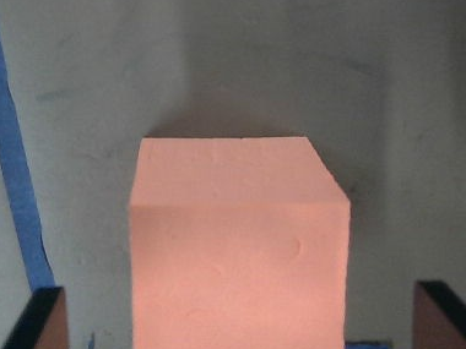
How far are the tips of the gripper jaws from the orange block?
Roughly 2.4 centimetres.

